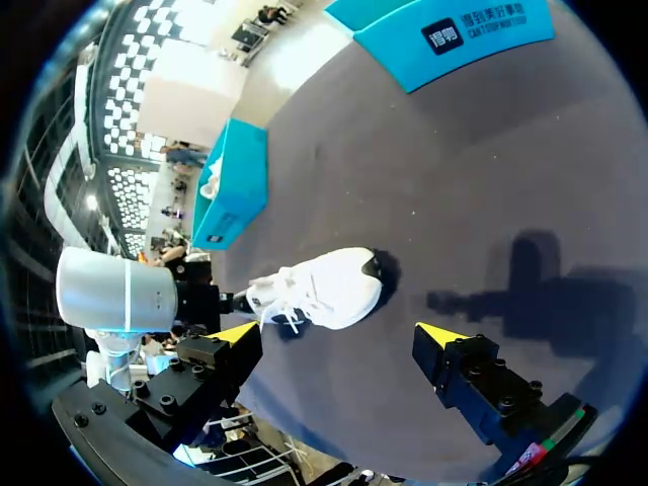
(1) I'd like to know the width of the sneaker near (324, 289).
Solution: Around 9.2 cm, I'd say.
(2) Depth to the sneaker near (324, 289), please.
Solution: That's 26.1 cm.
